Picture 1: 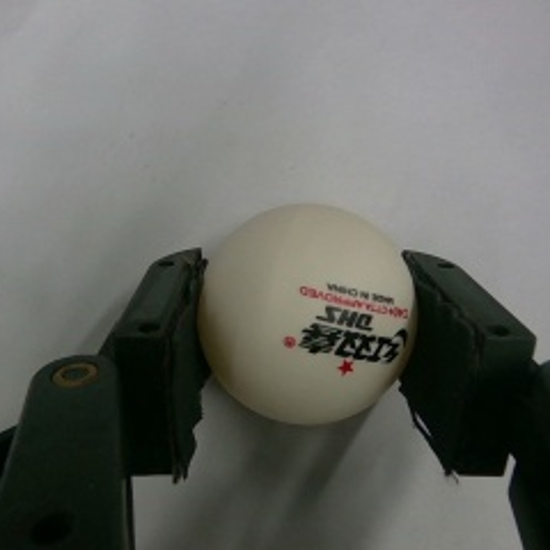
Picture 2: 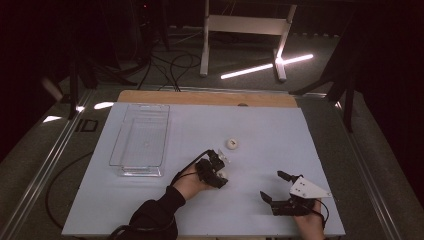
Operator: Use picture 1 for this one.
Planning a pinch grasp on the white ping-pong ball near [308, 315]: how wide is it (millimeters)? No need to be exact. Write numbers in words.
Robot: Thirty-three millimetres
